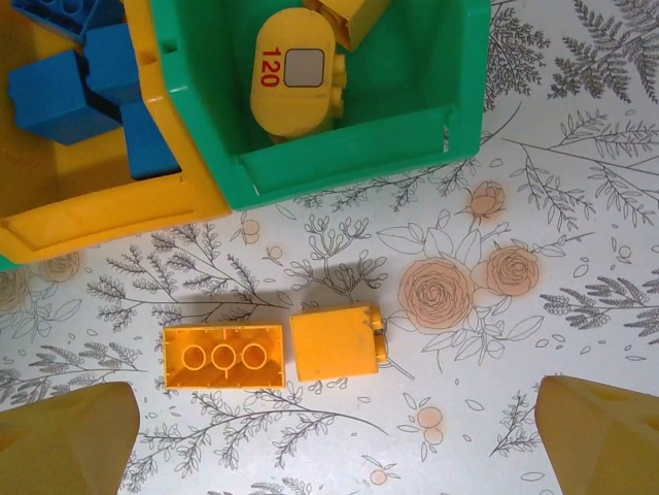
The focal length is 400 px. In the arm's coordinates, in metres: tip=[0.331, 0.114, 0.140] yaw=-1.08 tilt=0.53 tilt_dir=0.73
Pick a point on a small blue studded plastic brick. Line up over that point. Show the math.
Small blue studded plastic brick: at (113, 77)
Where the gripper would land: (363, 340)
Offset right in the picture ≈ -0.122 m
Offset up in the picture ≈ 0.132 m
Picture right, in the arm's axes = (cos(yaw), sin(yaw)) = (cos(-1.08), sin(-1.08)) = (0.471, -0.882)
Picture up, in the arm's axes = (-sin(yaw), cos(yaw)) = (0.882, 0.471)
Move = offset right × picture right + offset up × picture up = -0.122 × (0.471, -0.882) + 0.132 × (0.882, 0.471) = (0.059, 0.170) m
Target = tip + move = (0.331, 0.114) + (0.059, 0.170) = (0.390, 0.284) m
Length of the move = √(0.059² + 0.170²) = 0.180 m
Lined up to begin with (within 0.02 m)? 0.180 ≥ 0.02, so no
